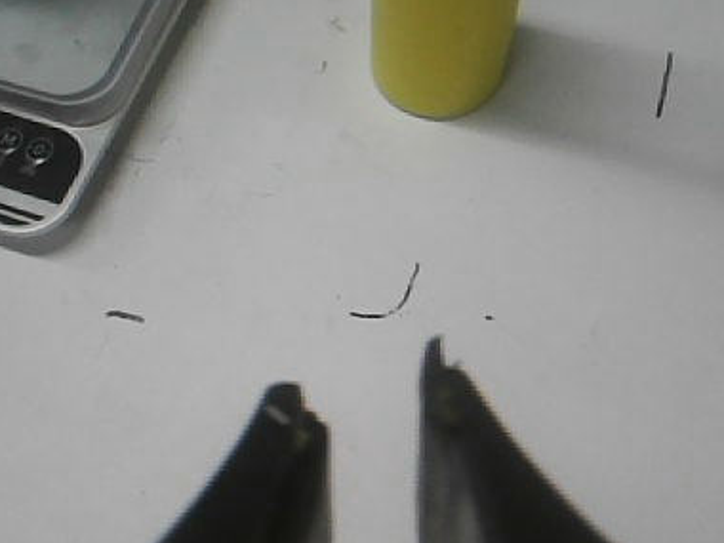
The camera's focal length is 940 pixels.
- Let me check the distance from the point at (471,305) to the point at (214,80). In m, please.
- 0.158 m
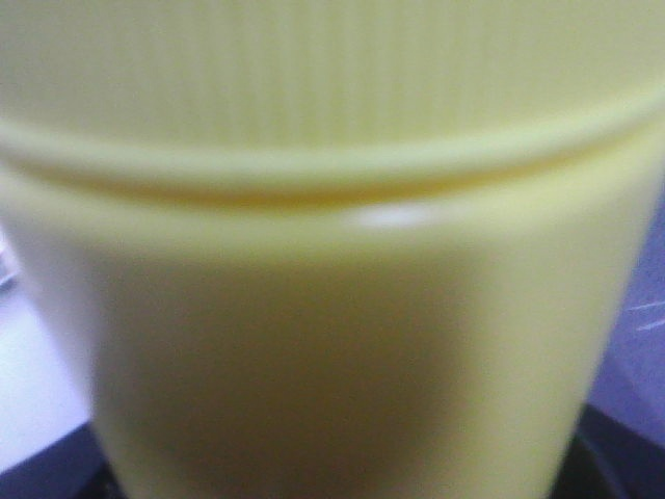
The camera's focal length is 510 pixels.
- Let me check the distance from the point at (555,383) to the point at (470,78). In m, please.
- 0.097 m
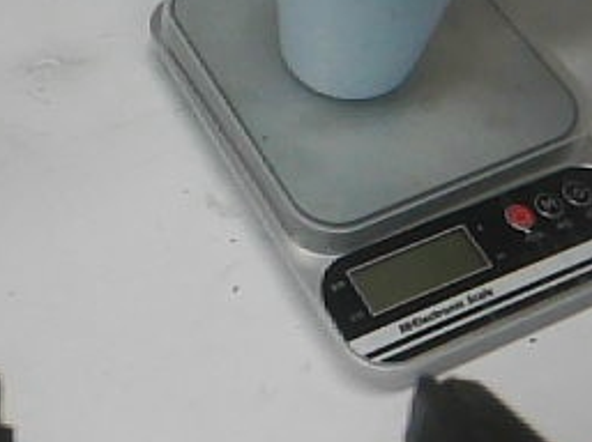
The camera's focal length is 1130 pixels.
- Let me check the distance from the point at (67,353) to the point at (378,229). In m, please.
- 0.127 m
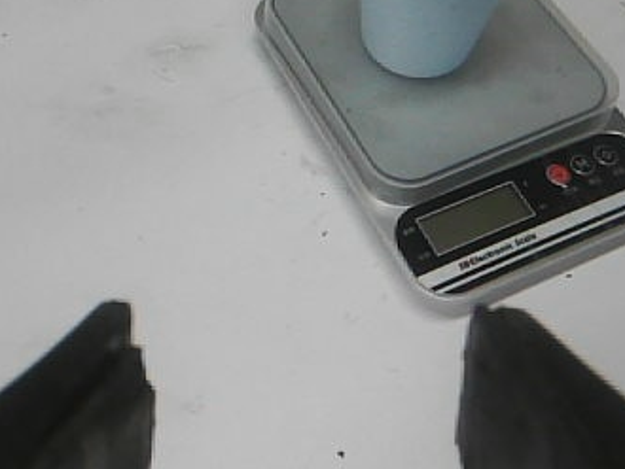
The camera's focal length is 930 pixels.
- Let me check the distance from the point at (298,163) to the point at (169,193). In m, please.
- 0.066 m
